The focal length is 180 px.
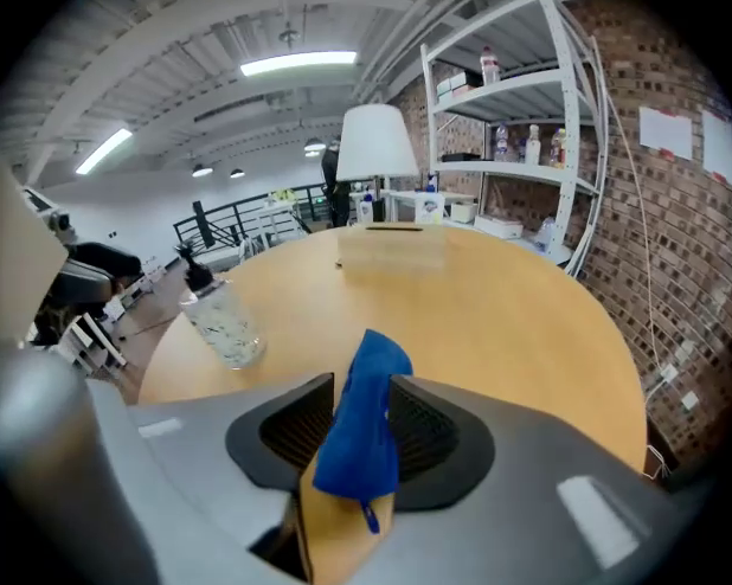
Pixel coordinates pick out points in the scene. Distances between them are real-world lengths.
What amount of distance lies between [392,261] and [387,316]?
0.135m

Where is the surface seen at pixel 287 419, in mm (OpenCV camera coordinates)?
(-33, 55, 64)

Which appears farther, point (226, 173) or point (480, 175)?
point (226, 173)

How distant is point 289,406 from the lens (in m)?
0.066

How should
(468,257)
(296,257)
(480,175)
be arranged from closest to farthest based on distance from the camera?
1. (468,257)
2. (296,257)
3. (480,175)

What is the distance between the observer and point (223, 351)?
18.8cm

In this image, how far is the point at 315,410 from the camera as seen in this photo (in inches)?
3.38

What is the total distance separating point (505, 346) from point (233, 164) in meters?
5.407

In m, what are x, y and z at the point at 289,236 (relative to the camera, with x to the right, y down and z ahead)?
(-1.319, -0.968, 2.864)

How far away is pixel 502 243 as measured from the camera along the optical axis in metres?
0.478

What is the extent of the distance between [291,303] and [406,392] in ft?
0.915

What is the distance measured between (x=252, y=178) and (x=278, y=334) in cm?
498.3

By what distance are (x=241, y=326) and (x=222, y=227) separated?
3.852m

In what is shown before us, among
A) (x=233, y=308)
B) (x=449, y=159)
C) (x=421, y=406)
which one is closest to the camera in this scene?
(x=421, y=406)

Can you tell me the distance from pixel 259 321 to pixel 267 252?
0.385 meters

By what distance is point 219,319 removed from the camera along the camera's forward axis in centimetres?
17.5

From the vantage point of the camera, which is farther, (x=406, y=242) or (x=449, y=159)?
(x=449, y=159)

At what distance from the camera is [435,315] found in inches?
10.17

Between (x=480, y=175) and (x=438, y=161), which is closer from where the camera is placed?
(x=438, y=161)

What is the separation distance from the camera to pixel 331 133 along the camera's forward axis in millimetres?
3553

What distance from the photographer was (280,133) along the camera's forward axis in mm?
3152

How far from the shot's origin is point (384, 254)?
0.356 metres

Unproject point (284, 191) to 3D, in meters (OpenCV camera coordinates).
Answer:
(-1.153, -1.437, 2.202)
